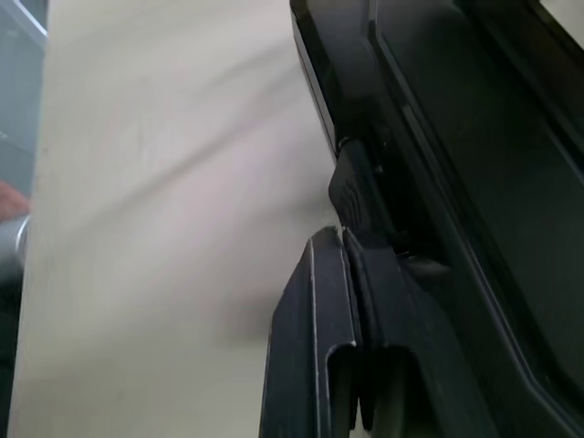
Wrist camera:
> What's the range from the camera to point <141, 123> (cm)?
~17.2 cm
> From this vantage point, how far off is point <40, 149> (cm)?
~17.8 cm
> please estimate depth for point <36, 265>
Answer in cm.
~14.7 cm
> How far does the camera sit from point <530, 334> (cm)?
~6.3 cm
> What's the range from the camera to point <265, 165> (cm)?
~14.7 cm
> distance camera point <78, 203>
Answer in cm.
~15.7 cm
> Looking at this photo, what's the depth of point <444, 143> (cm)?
~8.2 cm
